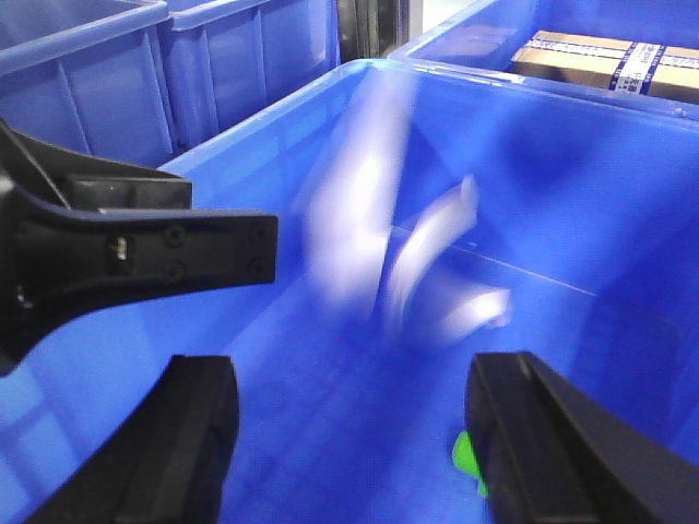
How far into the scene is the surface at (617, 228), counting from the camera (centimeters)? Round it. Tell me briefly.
The estimated depth of the surface at (617, 228) from the camera is 43cm.
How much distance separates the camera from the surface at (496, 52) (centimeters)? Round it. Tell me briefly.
The surface at (496, 52) is at a depth of 66cm.
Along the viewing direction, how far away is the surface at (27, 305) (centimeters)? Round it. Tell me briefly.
From the lens, the surface at (27, 305) is about 12cm away.
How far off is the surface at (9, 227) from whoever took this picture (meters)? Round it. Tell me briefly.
In this image, the depth of the surface at (9, 227) is roughly 0.11m.
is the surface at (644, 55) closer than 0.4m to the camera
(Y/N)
N
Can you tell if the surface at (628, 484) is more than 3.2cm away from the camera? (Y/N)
Y
